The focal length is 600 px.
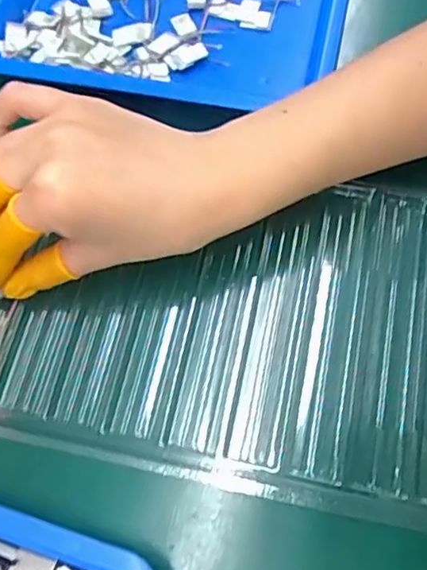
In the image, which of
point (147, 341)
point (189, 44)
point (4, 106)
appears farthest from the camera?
point (189, 44)

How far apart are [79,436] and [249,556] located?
9.3 cm

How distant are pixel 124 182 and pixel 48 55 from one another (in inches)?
5.99

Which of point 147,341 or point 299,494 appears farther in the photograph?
point 147,341

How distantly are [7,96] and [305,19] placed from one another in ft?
0.638

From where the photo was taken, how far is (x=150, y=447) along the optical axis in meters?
0.288

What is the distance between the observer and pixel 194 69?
350 millimetres

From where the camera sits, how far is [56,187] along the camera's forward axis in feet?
0.772

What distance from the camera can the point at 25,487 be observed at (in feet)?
1.018

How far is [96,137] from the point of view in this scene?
0.254 meters

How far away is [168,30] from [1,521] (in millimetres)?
282

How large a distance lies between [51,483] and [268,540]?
0.110 meters

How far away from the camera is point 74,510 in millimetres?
301

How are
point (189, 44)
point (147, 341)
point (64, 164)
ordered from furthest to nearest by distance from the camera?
point (189, 44) → point (147, 341) → point (64, 164)

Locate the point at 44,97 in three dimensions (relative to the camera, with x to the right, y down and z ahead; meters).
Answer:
(-0.076, -0.085, 0.269)

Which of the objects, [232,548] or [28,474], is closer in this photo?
[232,548]

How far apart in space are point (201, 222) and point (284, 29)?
6.71 inches

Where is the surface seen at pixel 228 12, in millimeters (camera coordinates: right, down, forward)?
(10, -172, 368)

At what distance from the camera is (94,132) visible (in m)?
0.257

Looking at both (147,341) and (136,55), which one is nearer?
(147,341)

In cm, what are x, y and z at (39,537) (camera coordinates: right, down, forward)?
(-7.1, 10.2, 25.9)

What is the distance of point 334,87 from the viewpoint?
0.896ft

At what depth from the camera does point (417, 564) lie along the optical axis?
0.264m
